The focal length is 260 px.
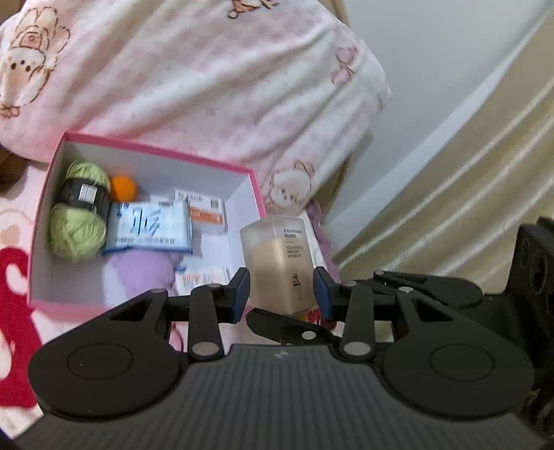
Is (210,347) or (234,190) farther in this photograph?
(234,190)

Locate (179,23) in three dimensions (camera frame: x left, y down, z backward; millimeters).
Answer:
(119, -227, -228)

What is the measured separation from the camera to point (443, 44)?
509 millimetres

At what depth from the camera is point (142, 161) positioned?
30.6 cm

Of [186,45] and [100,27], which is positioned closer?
[100,27]

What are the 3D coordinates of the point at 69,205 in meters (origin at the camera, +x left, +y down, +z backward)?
(0.239, -0.010, -0.221)

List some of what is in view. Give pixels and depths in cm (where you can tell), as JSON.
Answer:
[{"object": "frosted foundation bottle", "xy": [280, 266], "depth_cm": 14.6}, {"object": "blue-white packet", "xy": [149, 228], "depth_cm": 31.5}, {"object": "pink box", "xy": [156, 152], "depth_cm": 30.4}, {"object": "beige curtain", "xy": [449, 190], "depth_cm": 60.1}, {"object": "bed sheet", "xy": [13, 294]}, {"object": "orange ball", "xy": [123, 189], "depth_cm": 30.7}]

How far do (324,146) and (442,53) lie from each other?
1.777ft

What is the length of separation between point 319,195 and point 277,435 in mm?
797

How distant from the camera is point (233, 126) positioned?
361 mm

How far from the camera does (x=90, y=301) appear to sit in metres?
0.24

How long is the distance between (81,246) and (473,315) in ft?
1.17

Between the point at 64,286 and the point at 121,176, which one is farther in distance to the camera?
the point at 121,176

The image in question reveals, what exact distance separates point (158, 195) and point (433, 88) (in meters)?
0.82

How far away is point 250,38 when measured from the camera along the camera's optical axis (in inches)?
11.08

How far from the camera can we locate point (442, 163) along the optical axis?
2.095ft

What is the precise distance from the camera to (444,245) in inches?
25.19

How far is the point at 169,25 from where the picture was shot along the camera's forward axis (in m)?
0.22
